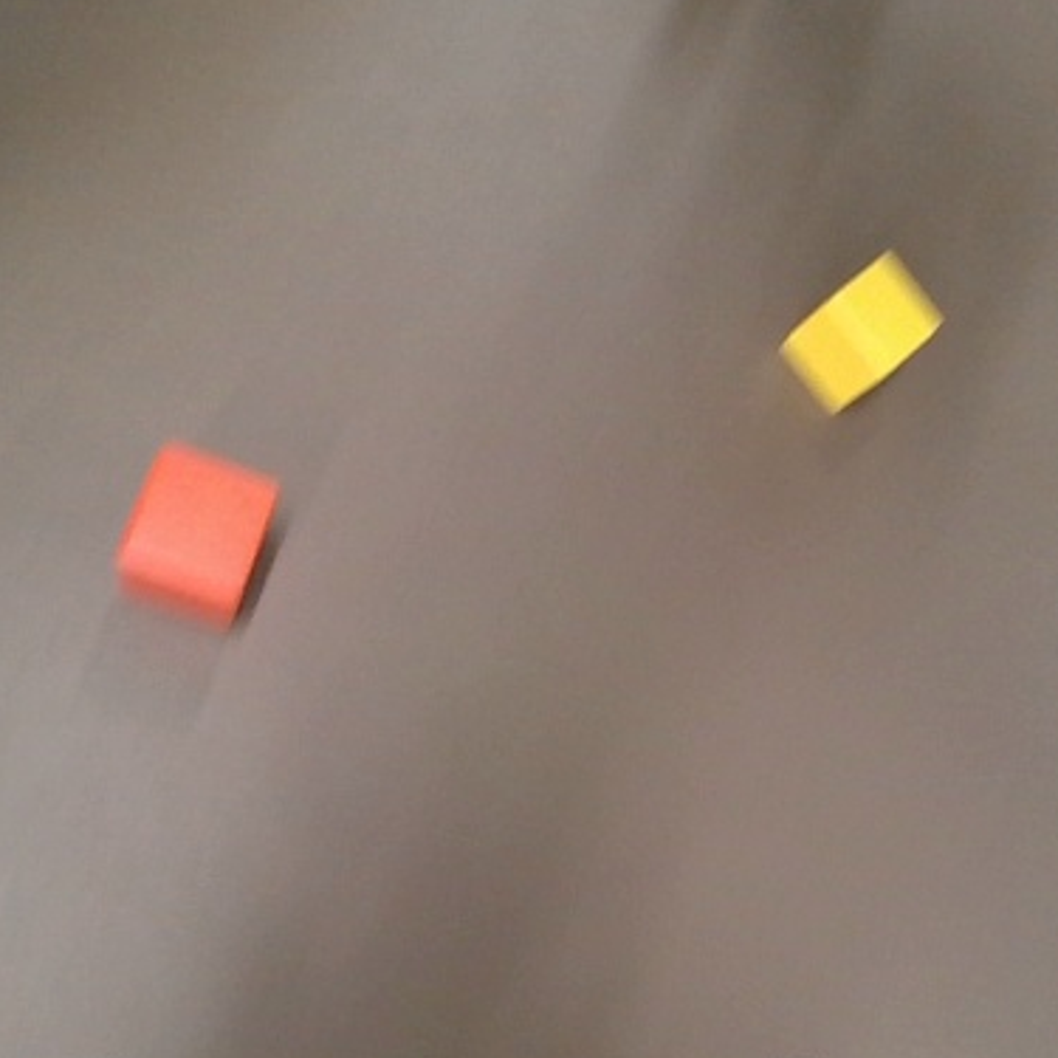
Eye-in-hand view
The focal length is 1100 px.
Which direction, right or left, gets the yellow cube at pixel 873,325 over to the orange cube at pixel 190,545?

left

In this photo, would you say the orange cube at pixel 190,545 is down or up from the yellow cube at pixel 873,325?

down

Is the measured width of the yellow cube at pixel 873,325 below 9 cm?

Yes

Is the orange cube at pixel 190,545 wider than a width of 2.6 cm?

Yes

